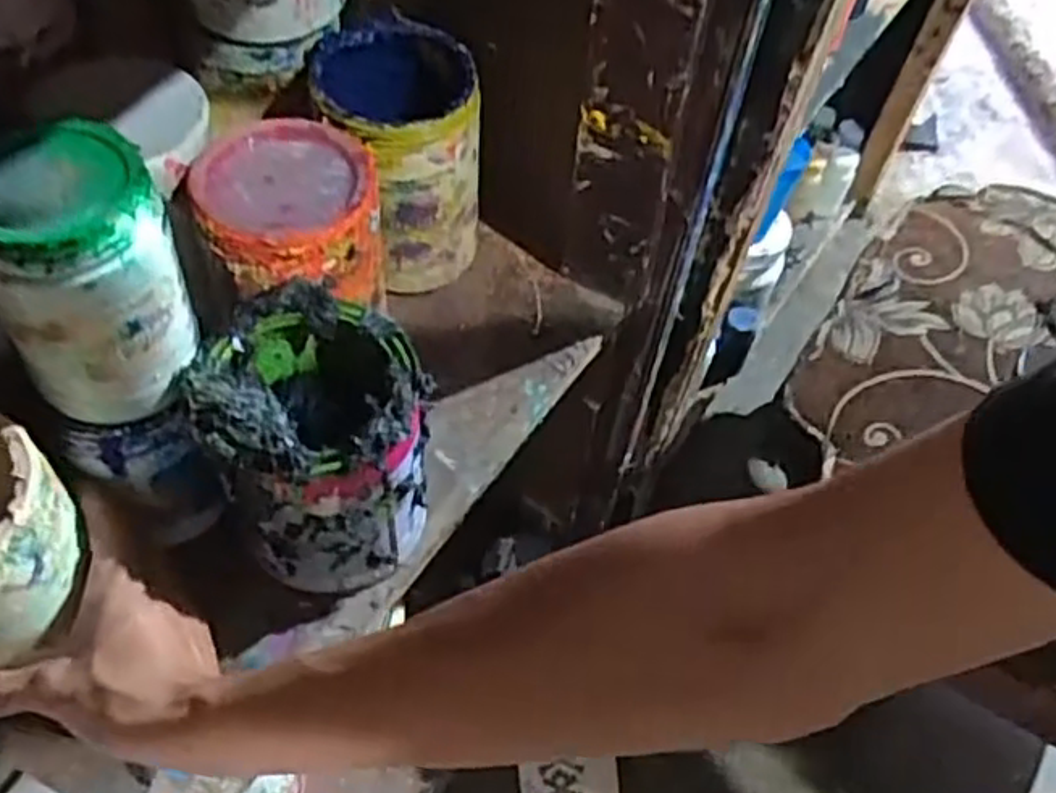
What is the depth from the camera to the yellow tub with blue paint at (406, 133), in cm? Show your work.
Edge pixels: (360, 19), (462, 275)
Real size parallel to the image plane ~ 17.7 cm
Size in pixels = sqrt((462 - 360)**2 + (275 - 19)**2) = 276 px
Focal length ~ 920 px
Depth = focal length * real size / size in pixels = 920 * 17.7 / 276 = 59.0 cm
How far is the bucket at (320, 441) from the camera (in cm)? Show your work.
Edge pixels: (308, 281), (308, 595)
Real size parallel to the image plane ~ 16.9 cm
Size in pixels = 595 - 281 = 314 px
Depth = focal length * real size / size in pixels = 920 * 16.9 / 314 = 49.5 cm
